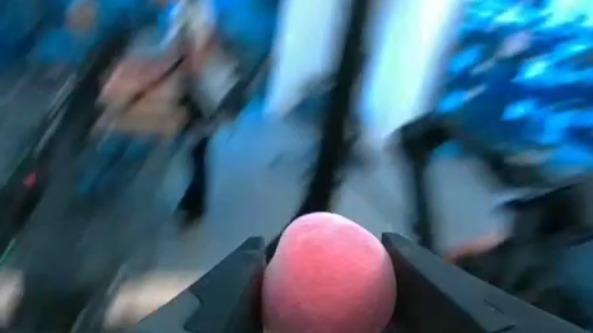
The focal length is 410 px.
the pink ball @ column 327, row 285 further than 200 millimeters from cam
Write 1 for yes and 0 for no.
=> 0
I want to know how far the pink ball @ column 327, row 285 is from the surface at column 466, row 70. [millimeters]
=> 3183
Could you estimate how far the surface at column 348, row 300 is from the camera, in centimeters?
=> 8.7
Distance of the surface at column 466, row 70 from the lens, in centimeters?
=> 295.7
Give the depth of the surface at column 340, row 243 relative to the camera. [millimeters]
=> 94
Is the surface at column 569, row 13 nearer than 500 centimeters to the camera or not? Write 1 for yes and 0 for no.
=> 1
